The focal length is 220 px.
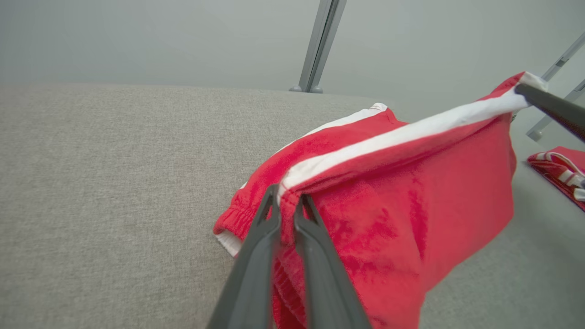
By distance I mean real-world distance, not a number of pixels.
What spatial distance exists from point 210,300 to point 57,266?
3.58 inches

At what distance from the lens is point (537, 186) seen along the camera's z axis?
1.097ft

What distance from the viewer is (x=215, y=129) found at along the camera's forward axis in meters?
0.231

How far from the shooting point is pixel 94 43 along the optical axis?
1.512ft

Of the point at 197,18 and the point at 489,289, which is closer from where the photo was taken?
the point at 489,289

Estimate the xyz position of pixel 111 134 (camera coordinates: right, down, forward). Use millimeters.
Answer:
(-166, -38, 200)

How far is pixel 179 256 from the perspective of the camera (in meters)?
0.138

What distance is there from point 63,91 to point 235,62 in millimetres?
407

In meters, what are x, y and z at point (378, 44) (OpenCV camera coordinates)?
(0.252, -0.385, 0.643)

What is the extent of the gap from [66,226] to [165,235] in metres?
0.062

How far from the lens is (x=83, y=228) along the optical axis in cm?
13.8

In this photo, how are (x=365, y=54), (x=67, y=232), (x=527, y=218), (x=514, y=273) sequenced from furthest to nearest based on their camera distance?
1. (x=365, y=54)
2. (x=527, y=218)
3. (x=514, y=273)
4. (x=67, y=232)

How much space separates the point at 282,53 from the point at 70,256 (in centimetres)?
60.2

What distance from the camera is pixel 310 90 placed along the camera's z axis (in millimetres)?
686

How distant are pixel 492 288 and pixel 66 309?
12.34 inches

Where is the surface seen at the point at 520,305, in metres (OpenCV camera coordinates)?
(0.212, 0.120, 0.193)

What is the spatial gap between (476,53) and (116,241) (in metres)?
1.074

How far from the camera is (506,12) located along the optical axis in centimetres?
65.5

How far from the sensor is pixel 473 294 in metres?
0.183

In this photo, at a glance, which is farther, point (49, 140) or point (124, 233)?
point (49, 140)

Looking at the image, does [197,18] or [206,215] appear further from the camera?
[197,18]

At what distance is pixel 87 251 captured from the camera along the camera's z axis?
130 millimetres

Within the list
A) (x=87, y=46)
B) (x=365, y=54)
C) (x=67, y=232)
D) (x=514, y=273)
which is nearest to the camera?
(x=67, y=232)
